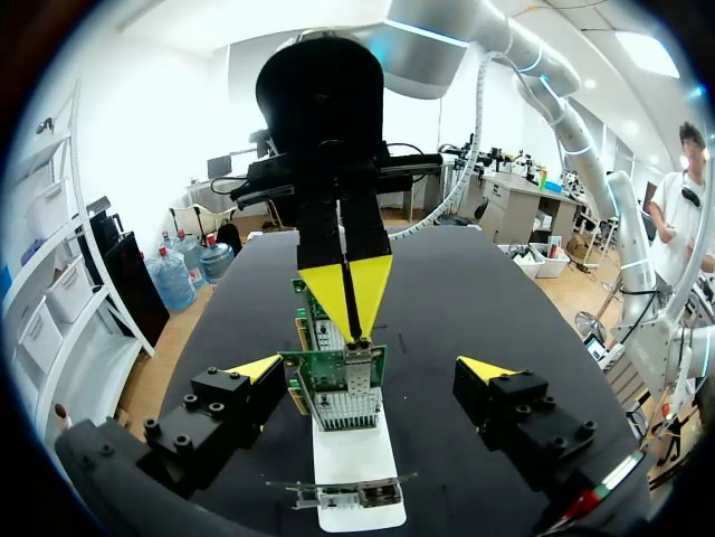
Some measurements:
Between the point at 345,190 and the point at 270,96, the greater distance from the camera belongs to the point at 345,190.
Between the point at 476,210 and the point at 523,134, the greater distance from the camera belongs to the point at 523,134.
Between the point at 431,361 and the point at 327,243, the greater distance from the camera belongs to the point at 431,361.
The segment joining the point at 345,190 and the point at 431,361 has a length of 250mm.
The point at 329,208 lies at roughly 128mm from the camera.
